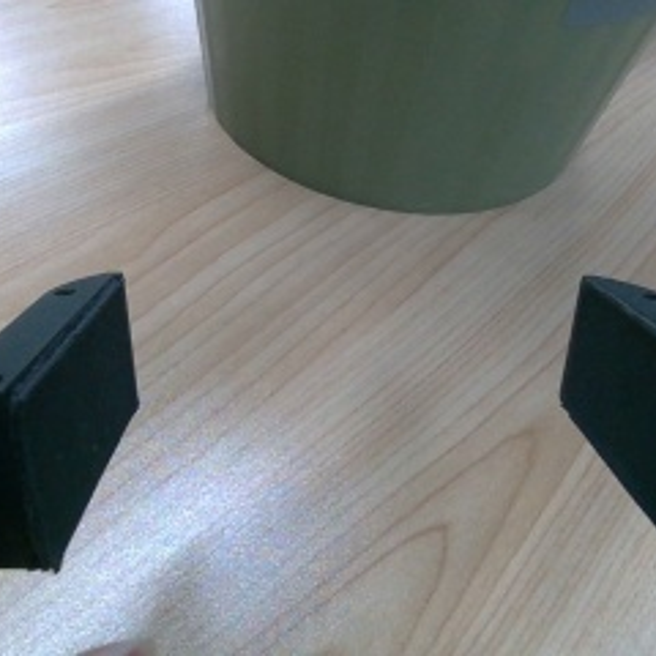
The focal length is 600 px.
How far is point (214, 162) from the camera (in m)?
0.22
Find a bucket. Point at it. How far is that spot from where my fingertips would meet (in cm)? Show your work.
Where the fingertips would meet: at (343, 302), depth ≈ 10.8 cm
Bucket: at (422, 94), depth ≈ 17.7 cm
Ahead = object depth - fingertip depth = 17.7 - 10.8 = 6.9 cm
Right of the fingertips ≈ 2.7 cm
Down from the fingertips ≈ -6.5 cm
Total distance = √(ahead² + right² + down²) = √(6.9² + 2.7² + (-6.5)²) = 9.9 cm
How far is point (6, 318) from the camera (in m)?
0.17
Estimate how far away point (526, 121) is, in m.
0.19
